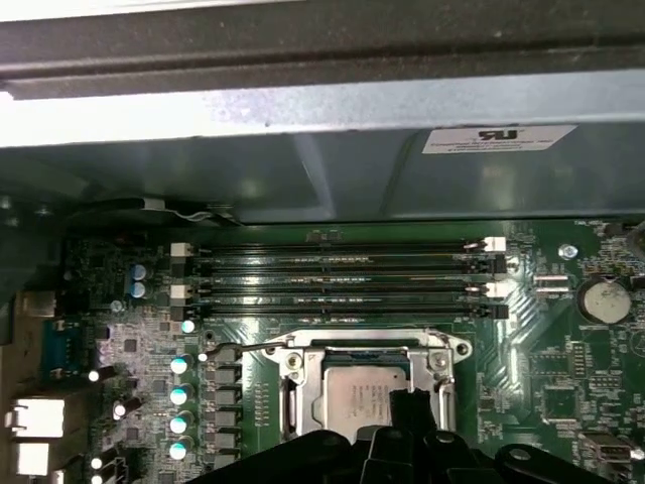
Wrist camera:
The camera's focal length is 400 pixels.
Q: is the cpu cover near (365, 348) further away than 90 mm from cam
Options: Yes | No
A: Yes
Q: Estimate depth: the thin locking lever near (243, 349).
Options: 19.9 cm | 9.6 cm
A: 19.9 cm
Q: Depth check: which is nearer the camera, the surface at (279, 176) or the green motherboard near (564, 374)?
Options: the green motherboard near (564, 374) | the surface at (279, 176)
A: the surface at (279, 176)
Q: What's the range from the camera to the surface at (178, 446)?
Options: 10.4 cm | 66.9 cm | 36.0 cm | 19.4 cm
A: 19.4 cm
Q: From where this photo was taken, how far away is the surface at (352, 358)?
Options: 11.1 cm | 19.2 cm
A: 19.2 cm
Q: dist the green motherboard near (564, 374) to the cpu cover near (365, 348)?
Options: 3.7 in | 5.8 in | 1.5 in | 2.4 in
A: 3.7 in
